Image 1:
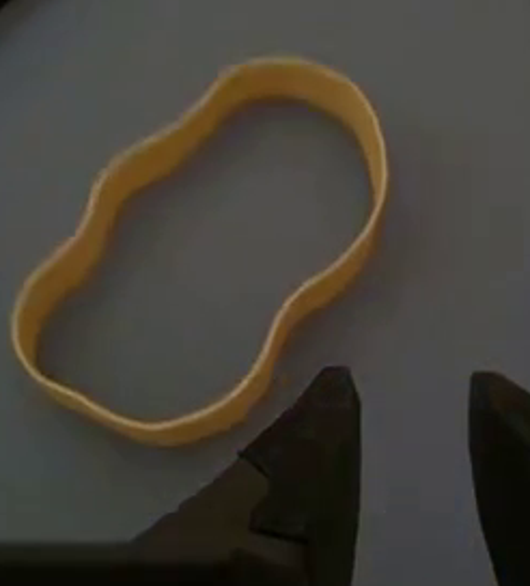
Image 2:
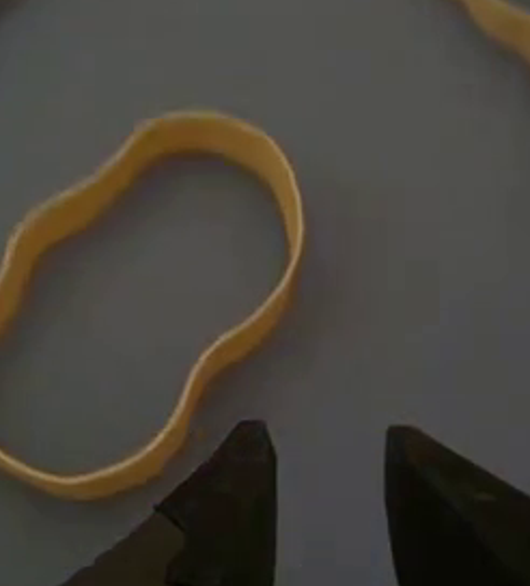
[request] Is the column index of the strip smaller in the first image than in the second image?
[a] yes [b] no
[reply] [b] no
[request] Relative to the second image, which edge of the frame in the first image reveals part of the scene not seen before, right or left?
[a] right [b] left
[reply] [b] left
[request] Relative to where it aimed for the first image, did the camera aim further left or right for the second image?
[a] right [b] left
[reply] [a] right
